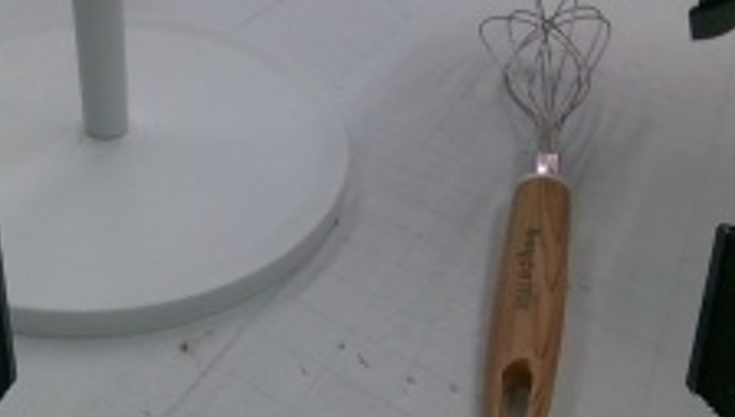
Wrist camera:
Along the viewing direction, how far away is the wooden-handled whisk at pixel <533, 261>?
It's roughly 10.3 inches from the lens.

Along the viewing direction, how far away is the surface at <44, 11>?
It's roughly 15.1 inches from the lens.

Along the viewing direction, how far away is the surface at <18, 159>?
It's roughly 10.7 inches from the lens.

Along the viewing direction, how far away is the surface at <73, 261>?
It's roughly 9.3 inches from the lens.

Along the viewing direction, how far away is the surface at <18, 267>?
It's roughly 9.0 inches from the lens.

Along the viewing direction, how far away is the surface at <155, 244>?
It's roughly 9.8 inches from the lens.

